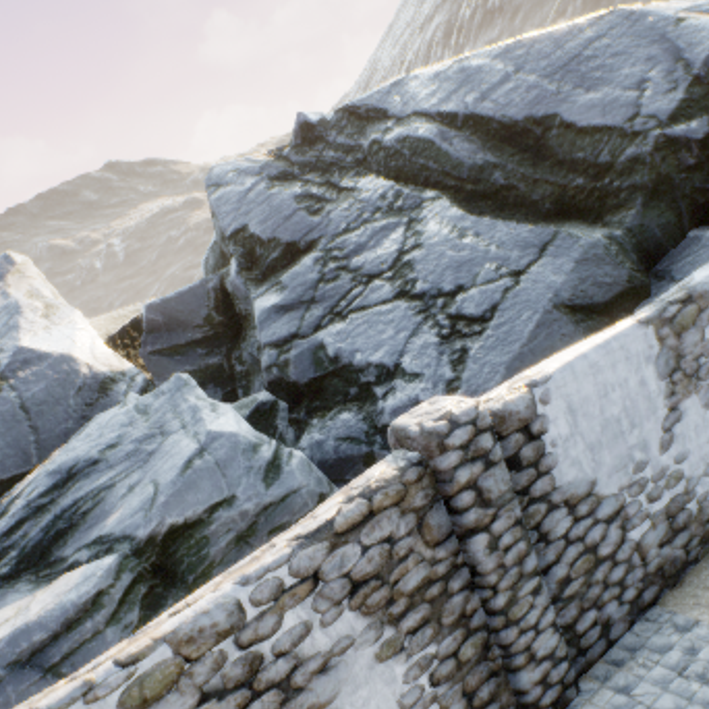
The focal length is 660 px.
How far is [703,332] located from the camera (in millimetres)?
7502

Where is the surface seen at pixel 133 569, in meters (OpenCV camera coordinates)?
(-2.66, 2.61, 7.77)

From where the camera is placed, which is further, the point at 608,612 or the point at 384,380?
the point at 384,380

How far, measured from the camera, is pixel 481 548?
18.4 feet

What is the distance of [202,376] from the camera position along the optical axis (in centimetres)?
1700

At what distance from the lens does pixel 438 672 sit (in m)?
5.50

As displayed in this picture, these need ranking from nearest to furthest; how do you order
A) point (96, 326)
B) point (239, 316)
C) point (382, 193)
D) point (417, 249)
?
point (417, 249)
point (382, 193)
point (239, 316)
point (96, 326)

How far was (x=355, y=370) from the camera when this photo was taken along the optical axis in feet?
35.2

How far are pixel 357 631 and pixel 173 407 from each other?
6531 mm

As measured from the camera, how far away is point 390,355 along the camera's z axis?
10.2 metres

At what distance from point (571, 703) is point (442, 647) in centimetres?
173

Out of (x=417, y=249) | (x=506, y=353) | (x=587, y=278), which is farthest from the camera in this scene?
(x=417, y=249)

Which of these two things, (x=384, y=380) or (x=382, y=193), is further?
(x=382, y=193)

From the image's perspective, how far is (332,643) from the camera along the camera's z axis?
4.97 metres

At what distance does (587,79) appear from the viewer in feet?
41.7

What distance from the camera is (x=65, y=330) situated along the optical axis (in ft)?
47.5

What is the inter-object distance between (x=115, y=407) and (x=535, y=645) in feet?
28.6

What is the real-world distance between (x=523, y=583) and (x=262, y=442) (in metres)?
4.81

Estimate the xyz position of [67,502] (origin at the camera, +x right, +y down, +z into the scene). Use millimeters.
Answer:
(-4189, 2200, 9508)

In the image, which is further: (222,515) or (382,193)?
(382,193)

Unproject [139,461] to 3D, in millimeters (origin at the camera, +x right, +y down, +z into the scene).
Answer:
(-3193, 1630, 9765)

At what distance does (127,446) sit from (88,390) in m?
3.62

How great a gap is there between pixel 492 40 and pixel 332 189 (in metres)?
76.0
